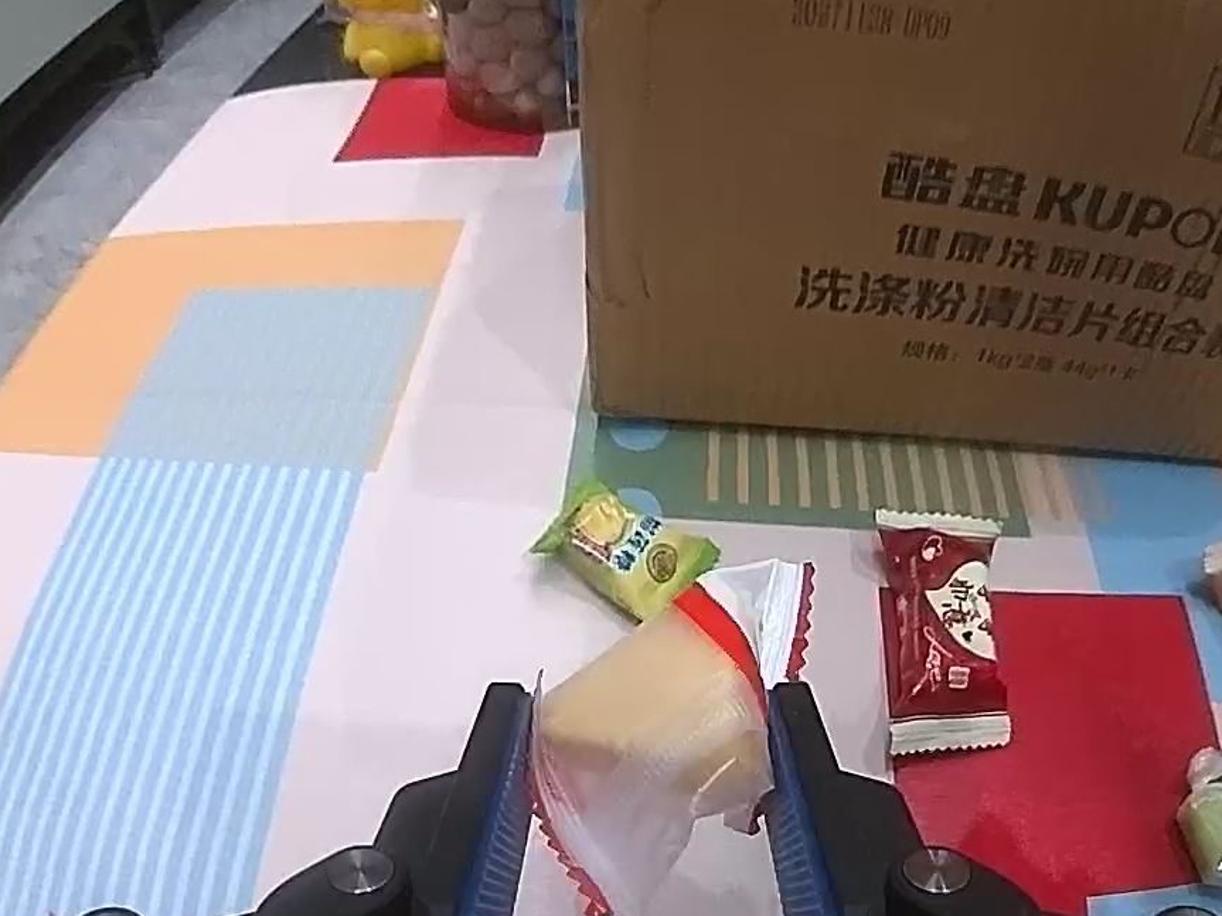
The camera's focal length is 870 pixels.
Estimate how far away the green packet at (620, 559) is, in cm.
21.3
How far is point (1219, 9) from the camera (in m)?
0.13
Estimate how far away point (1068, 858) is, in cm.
17.5
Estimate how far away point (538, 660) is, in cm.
20.9
